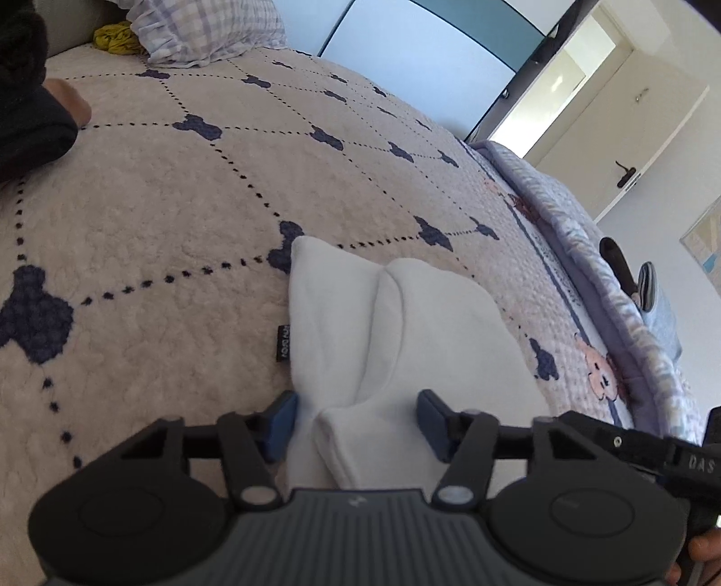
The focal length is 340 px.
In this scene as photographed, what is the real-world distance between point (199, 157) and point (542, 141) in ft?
9.346

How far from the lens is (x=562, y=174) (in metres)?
1.970

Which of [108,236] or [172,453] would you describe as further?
[108,236]

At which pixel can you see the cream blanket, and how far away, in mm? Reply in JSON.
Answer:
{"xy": [180, 203], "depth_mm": 226}

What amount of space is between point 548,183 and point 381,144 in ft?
3.080

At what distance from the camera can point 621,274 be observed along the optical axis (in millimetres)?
647

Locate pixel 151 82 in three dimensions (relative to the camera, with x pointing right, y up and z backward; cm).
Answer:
(-30.4, 34.7, -33.5)

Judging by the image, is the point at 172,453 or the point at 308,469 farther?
the point at 308,469

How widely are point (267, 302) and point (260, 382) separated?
0.058 meters

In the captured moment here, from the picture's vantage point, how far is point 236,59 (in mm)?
554

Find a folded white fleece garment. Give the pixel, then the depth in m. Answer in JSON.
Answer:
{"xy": [405, 325], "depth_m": 0.179}

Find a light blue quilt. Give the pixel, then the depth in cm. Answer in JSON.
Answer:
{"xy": [586, 252], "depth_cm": 64.9}

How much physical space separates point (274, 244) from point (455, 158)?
2.415 ft

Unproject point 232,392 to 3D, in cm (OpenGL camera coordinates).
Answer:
(-6.5, -3.9, -16.3)

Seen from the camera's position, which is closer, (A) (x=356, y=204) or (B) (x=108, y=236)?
(B) (x=108, y=236)

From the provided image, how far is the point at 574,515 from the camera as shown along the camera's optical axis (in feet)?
0.151

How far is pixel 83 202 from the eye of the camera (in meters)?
0.174

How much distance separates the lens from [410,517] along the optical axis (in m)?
0.053

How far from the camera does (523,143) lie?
241.3cm

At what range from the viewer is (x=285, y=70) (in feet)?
2.104

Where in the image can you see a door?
(631,135)
